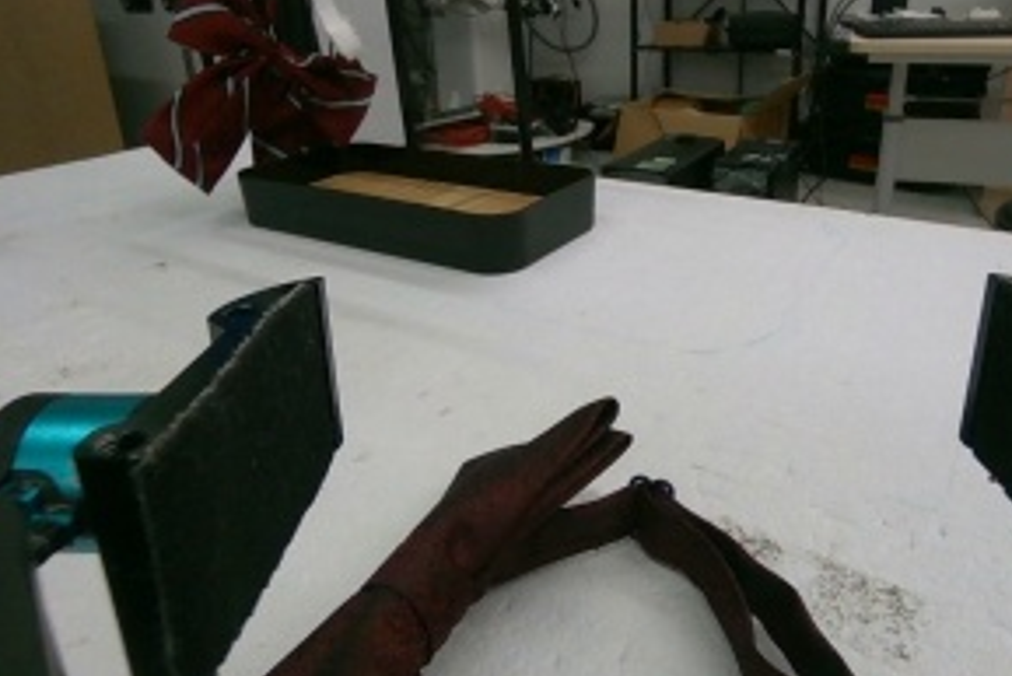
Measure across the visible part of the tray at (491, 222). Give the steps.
Real span ~ 20.2 cm
Edge pixels: (242, 190), (590, 224)
Span in the image = sqrt((590 - 242)**2 + (224 - 190)**2) = 350 px
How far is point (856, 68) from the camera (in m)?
2.680
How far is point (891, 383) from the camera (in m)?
0.261
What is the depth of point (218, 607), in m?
0.071
